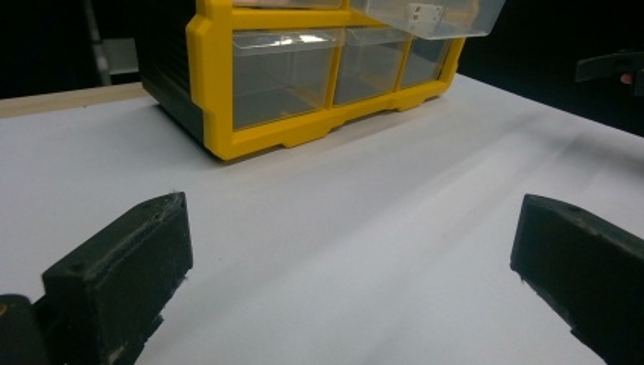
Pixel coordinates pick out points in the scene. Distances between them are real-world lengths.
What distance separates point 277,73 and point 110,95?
0.649ft

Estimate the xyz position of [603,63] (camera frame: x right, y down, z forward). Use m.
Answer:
(0.334, -0.142, 0.388)

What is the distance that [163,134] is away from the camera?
0.998 feet

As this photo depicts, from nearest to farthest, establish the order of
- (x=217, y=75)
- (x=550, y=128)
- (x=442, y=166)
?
(x=217, y=75) < (x=442, y=166) < (x=550, y=128)

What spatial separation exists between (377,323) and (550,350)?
10.1 cm

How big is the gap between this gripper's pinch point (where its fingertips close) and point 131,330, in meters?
0.07

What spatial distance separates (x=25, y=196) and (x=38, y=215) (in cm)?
2.4

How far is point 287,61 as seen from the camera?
0.28 m

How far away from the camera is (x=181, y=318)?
0.17 metres

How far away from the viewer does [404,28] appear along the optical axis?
10.78 inches

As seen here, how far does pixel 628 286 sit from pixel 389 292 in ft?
0.48

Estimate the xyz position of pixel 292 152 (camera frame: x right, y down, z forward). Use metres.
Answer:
(-0.028, -0.028, 0.313)

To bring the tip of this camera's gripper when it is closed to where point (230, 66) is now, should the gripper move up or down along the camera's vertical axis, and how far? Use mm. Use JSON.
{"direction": "up", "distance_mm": 89}

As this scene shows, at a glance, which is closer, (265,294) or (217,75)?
(265,294)

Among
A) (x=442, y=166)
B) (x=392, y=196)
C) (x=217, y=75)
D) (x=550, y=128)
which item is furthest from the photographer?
(x=550, y=128)

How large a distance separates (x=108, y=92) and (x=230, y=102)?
0.650 feet

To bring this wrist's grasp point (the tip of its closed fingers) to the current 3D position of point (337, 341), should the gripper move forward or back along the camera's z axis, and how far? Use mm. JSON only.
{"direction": "forward", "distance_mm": 59}

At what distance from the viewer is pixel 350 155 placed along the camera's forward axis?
1.070 feet

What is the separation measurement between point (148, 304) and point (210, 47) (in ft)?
0.62

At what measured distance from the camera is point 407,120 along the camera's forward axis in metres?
0.41

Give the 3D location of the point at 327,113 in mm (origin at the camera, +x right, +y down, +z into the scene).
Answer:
(5, -71, 340)

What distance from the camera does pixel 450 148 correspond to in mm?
370

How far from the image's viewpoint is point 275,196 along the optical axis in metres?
0.26

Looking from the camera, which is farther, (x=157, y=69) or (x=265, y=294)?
(x=157, y=69)

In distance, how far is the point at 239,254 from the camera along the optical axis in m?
0.21

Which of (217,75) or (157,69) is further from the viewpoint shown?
(157,69)

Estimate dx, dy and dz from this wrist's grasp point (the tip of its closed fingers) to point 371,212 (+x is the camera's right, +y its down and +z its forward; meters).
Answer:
(0.029, 0.016, 0.148)
